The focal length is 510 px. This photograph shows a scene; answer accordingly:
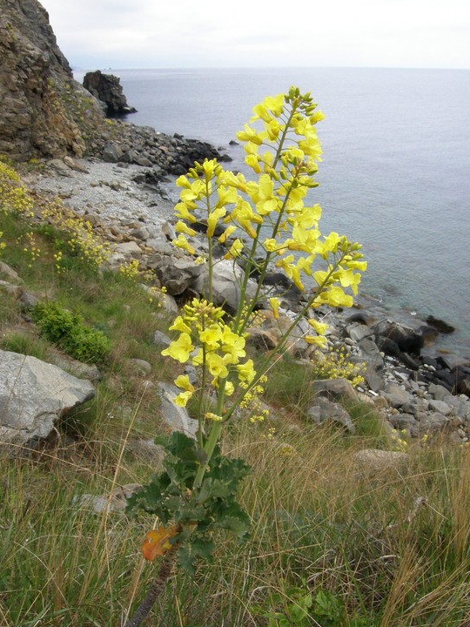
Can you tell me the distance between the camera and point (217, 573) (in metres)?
2.23

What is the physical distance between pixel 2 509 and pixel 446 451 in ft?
11.8

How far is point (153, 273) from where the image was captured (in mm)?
11154

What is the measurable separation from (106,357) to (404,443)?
3.41 m

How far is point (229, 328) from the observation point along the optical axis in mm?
1540

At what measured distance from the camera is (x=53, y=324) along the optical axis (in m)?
5.72

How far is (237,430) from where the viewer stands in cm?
444

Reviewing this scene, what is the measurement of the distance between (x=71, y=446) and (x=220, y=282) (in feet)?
25.5

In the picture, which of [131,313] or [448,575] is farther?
[131,313]

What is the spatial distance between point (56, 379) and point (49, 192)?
44.2 feet

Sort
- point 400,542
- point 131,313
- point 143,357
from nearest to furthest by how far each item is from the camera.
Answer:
point 400,542
point 143,357
point 131,313

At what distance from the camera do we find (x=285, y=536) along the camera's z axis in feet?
8.04

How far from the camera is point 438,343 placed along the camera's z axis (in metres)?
13.1

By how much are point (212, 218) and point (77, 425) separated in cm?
321

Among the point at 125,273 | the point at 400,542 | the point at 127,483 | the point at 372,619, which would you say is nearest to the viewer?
the point at 372,619

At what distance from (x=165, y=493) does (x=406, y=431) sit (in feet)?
17.8

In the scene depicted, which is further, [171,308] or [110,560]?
[171,308]

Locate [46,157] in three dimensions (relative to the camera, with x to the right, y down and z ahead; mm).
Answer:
(-7233, -5993, 19534)

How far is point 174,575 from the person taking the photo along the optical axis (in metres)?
2.19

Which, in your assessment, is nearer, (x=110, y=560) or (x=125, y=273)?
(x=110, y=560)

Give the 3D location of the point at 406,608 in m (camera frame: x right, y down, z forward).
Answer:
(0.71, 1.22, 2.08)

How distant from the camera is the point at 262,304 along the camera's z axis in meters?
12.6

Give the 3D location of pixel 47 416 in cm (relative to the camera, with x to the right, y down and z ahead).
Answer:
(-145, 80, 389)
